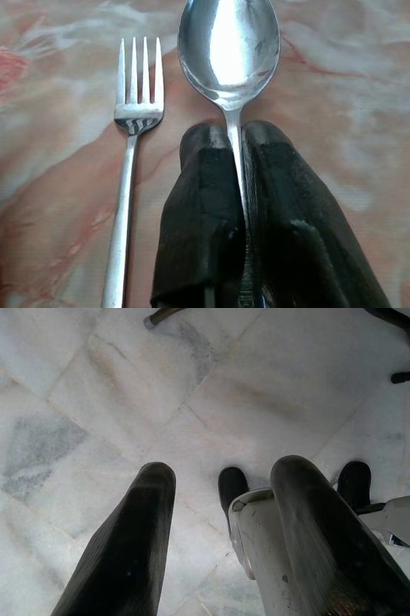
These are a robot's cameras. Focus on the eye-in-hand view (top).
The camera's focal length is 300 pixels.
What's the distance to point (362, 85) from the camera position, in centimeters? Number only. 16.1
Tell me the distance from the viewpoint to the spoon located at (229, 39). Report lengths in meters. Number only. 0.118
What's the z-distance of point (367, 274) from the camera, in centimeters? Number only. 6.2
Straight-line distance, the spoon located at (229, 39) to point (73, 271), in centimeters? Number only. 10.4
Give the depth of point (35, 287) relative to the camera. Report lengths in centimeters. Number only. 10.0
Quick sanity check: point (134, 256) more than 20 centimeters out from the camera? No.
